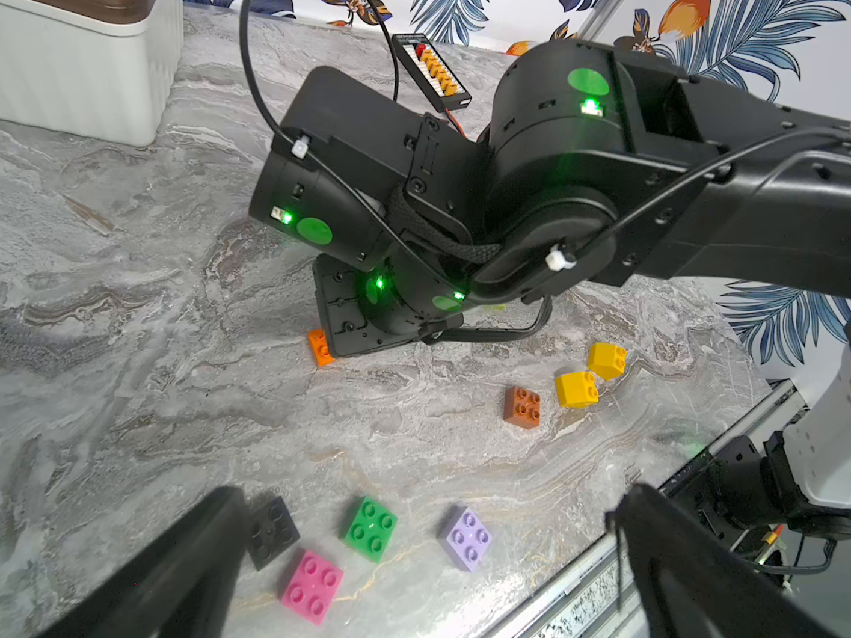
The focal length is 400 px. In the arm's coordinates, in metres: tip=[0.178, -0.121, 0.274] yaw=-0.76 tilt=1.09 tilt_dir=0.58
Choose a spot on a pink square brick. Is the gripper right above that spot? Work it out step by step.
Pink square brick: pixel (314, 584)
Spot straight below the gripper: (293, 543)
Gap right in the image ≈ 0.019 m
Gap up in the image ≈ -0.023 m
Image right, in the arm's axes = (cos(yaw), sin(yaw)) = (cos(-0.76), sin(-0.76)) = (0.725, -0.689)
Image up, in the arm's axes = (-sin(yaw), cos(yaw)) = (0.689, 0.725)
Move = gap right * image right + gap up * image up = 0.019 * (0.725, -0.689) + (-0.023) * (0.689, 0.725) = (-0.002, -0.030) m
New position = tip + move = (0.178, -0.121) + (-0.002, -0.030) = (0.176, -0.151) m
Length of the move = sqrt((-0.002)^2 + (-0.030)^2) = 0.030 m
Lined up (within 0.02 m)? 0.030 >= 0.02, so no
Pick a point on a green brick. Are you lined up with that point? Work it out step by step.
Green brick: pixel (370, 529)
Spot straight below the gripper: (293, 543)
Gap right in the image ≈ 0.056 m
Gap up in the image ≈ 0.009 m
Image right, in the arm's axes = (cos(yaw), sin(yaw)) = (cos(-0.76), sin(-0.76)) = (0.725, -0.689)
Image up, in the arm's axes = (-sin(yaw), cos(yaw)) = (0.689, 0.725)
Move = gap right * image right + gap up * image up = 0.056 * (0.725, -0.689) + 0.009 * (0.689, 0.725) = (0.047, -0.032) m
New position = tip + move = (0.178, -0.121) + (0.047, -0.032) = (0.225, -0.153) m
Length of the move = sqrt(0.047^2 + (-0.032)^2) = 0.057 m
Lined up (within 0.02 m)? 0.057 >= 0.02, so no
